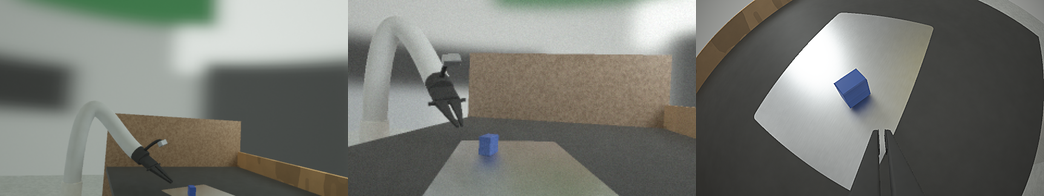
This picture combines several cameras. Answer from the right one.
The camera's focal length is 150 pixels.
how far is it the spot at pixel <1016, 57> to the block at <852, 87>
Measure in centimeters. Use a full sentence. The block at <852, 87> lies at a distance from the spot at pixel <1016, 57> of about 37.7cm.
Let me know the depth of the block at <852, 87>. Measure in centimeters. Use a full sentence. The block at <852, 87> lies at roughly 20.2cm from the camera.
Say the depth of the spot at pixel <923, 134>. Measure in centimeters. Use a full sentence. In this image, the depth of the spot at pixel <923, 134> is roughly 19.7cm.
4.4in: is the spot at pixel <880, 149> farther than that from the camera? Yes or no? Yes
